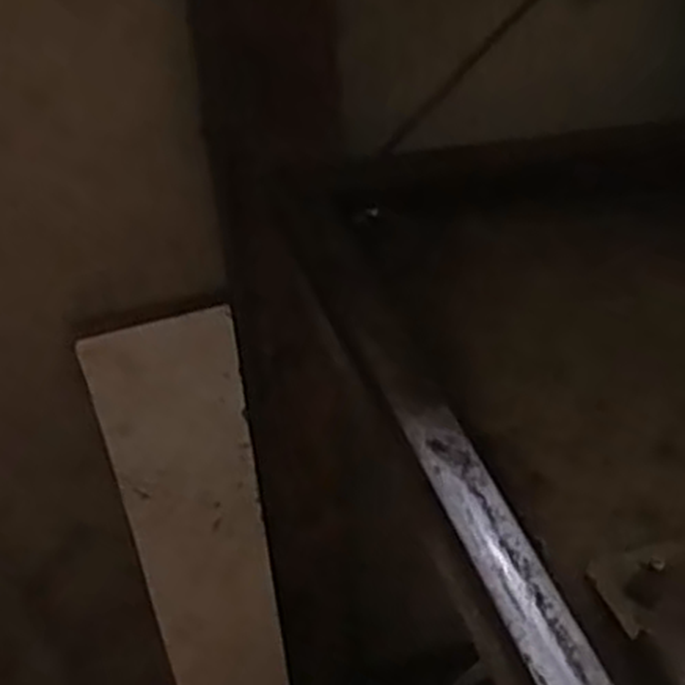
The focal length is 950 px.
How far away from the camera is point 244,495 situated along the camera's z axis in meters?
0.605

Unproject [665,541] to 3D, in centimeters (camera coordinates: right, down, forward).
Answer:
(9.5, 5.9, 27.5)

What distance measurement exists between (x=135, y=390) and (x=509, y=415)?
289mm

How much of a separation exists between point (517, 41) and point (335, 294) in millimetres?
247

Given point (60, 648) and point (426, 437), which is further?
point (60, 648)

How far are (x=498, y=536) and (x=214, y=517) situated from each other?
38.4cm

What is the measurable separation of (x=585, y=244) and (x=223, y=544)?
1.132 ft

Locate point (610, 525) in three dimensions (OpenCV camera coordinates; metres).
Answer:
(0.080, 0.055, 0.279)

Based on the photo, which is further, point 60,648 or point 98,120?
point 60,648

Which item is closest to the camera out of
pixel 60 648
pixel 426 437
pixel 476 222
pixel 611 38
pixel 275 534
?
pixel 426 437

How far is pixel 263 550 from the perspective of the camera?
645 mm

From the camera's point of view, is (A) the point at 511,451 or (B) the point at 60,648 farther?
(B) the point at 60,648

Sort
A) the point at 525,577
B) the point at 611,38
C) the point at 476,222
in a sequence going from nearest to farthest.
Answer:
the point at 525,577
the point at 476,222
the point at 611,38

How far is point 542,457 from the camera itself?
29.6cm

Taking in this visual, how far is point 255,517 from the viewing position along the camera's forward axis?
62.1 centimetres

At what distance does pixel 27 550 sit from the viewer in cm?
62.3

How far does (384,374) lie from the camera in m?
0.298

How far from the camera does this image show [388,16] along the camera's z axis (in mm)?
458

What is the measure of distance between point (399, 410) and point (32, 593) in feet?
1.545

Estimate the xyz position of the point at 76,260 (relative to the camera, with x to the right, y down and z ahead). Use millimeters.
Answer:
(-141, -43, 506)

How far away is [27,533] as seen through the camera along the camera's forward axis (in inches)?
24.14

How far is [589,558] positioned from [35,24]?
1.048 ft

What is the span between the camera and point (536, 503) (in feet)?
0.931
